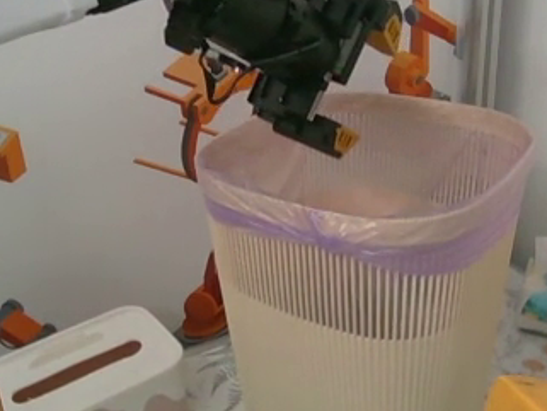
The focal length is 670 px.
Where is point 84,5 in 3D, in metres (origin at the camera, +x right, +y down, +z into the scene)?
(-0.102, -0.107, 0.351)

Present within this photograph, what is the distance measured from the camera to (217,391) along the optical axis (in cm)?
74.4

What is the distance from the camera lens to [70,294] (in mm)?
789

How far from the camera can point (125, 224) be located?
78.2 cm

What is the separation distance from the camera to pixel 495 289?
541 mm

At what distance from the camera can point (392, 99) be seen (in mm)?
657

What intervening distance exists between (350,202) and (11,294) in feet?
1.302

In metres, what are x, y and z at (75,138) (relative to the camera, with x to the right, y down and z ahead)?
(-0.215, -0.072, 0.716)

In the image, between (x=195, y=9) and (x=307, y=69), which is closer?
(x=195, y=9)

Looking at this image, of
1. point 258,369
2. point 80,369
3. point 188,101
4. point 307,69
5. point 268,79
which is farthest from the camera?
point 188,101

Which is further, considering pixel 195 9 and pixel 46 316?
pixel 46 316

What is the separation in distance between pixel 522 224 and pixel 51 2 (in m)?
0.799

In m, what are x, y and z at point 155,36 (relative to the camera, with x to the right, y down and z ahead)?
(-0.127, -0.182, 0.708)

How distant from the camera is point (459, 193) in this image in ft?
2.136

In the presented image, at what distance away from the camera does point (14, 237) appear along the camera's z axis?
0.732 metres

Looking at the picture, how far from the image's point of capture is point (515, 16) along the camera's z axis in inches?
34.68

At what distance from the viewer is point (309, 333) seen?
0.528 m

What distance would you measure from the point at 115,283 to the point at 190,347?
0.122 meters

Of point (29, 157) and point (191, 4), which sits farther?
point (29, 157)

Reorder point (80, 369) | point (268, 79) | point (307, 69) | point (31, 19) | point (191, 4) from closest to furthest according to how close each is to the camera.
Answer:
point (31, 19) → point (191, 4) → point (307, 69) → point (268, 79) → point (80, 369)

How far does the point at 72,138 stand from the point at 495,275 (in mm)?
448

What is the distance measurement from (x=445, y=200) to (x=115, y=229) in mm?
372

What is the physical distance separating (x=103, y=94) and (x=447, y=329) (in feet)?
1.400
